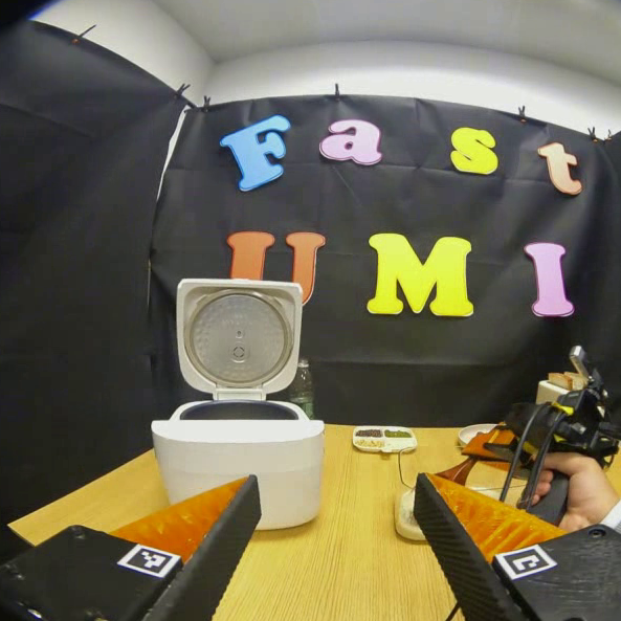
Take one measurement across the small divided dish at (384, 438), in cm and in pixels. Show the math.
True size: about 15.4 cm
Opposite edges: (352, 440), (417, 440)
Size in the image = 417 - 352 = 65 px
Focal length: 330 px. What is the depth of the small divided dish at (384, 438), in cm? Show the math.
Depth = focal length * true size / size in the image = 330 * 15.4 / 65 = 78.2 cm
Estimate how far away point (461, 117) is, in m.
0.952
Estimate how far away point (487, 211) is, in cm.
97.4
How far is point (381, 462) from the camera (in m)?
0.646
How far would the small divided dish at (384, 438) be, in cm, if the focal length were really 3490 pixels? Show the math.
Depth = focal length * true size / size in the image = 3490 * 15.4 / 65 = 826.9 cm
